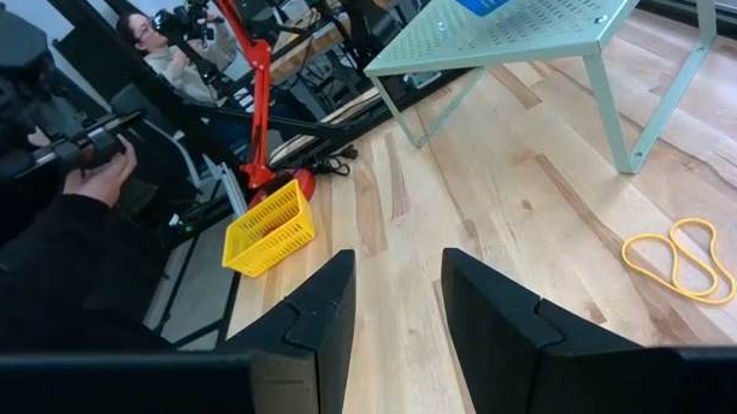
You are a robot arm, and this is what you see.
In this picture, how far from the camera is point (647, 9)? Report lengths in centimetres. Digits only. 53.8
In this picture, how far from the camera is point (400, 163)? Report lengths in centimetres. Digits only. 63.6
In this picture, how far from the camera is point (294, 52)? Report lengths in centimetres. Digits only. 166.2
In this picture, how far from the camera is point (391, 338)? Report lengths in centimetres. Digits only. 41.8
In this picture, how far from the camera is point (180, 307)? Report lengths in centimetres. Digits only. 238.2
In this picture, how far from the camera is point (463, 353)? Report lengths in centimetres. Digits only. 9.0
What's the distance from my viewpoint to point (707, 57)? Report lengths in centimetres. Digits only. 43.0
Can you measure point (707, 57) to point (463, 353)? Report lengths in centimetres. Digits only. 53.2
